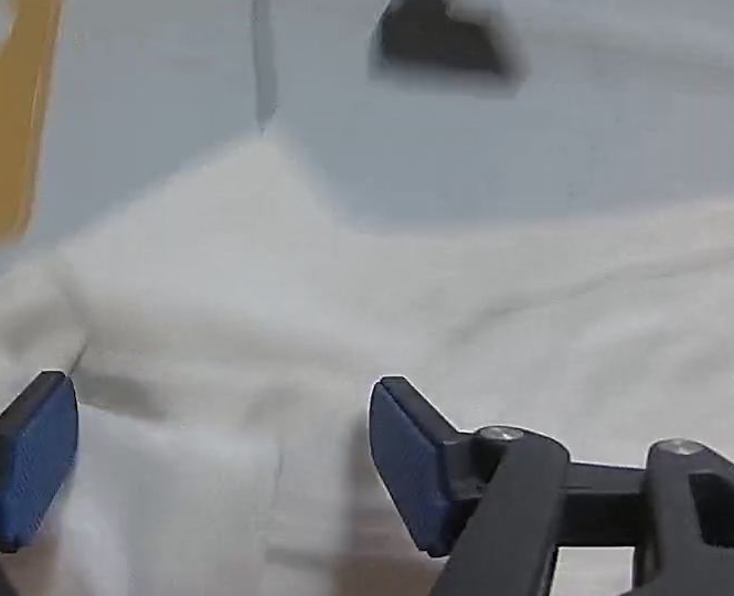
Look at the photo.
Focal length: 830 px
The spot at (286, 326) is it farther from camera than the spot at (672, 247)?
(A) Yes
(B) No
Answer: (B)
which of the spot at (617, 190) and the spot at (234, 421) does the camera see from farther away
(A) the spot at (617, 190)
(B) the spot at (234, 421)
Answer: (A)
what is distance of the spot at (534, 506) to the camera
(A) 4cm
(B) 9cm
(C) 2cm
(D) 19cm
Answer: (B)
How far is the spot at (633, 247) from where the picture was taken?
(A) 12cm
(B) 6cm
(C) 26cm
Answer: (C)
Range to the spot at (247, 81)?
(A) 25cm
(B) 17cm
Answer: (A)
